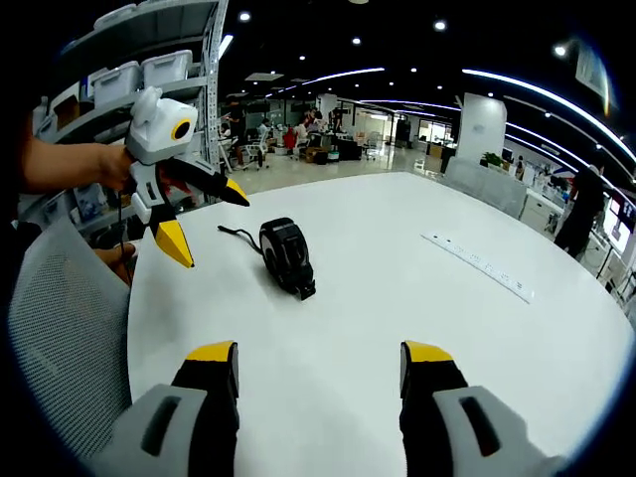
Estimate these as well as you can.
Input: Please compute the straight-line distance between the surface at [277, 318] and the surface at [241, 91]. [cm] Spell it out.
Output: Six hundred eighty-one centimetres.
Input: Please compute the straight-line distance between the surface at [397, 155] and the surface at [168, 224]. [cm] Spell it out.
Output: Five hundred sixty-five centimetres.
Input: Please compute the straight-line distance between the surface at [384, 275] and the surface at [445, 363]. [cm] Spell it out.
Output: Twenty-five centimetres.
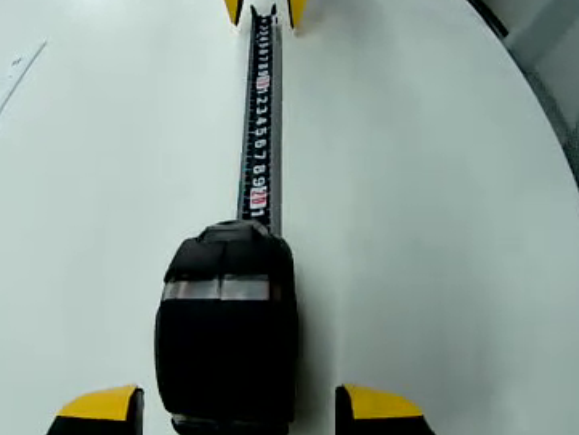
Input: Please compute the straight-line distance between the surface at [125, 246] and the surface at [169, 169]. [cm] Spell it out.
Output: Six centimetres.
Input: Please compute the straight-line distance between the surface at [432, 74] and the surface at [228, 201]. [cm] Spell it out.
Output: Twenty-one centimetres.
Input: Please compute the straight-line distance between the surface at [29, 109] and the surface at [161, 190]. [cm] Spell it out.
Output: Twenty-one centimetres.
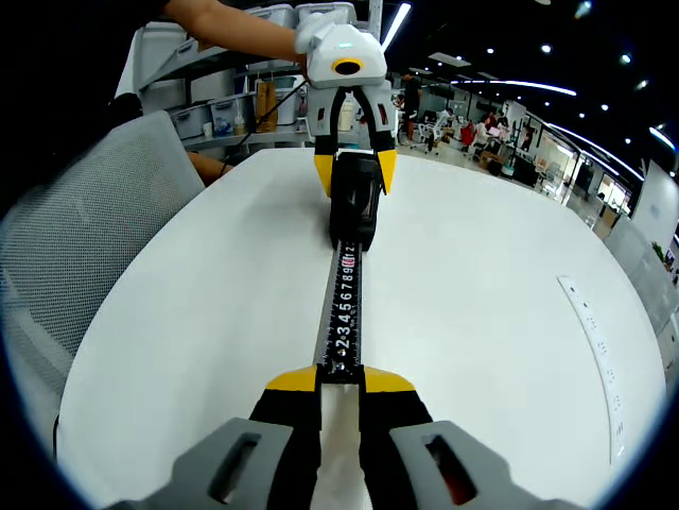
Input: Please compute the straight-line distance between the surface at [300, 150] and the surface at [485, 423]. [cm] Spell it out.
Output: Sixty-two centimetres.
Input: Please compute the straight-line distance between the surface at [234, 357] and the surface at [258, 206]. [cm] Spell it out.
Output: Twenty-two centimetres.
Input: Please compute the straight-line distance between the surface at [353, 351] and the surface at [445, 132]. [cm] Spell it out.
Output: Five hundred fifty-nine centimetres.
